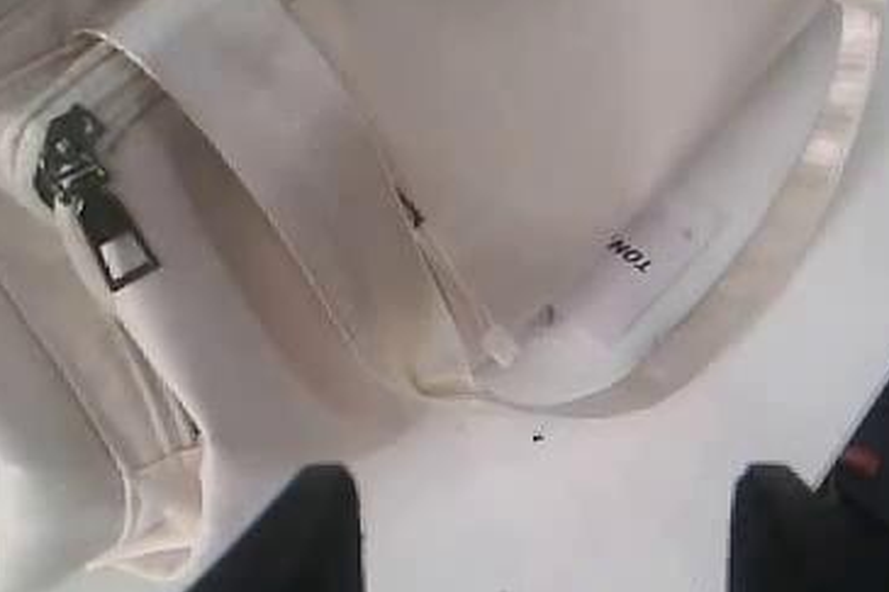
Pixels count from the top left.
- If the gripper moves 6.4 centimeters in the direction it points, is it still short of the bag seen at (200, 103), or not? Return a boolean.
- True
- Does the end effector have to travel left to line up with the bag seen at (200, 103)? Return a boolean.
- True
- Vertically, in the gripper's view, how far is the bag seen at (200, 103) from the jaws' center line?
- 1.2 centimeters up.
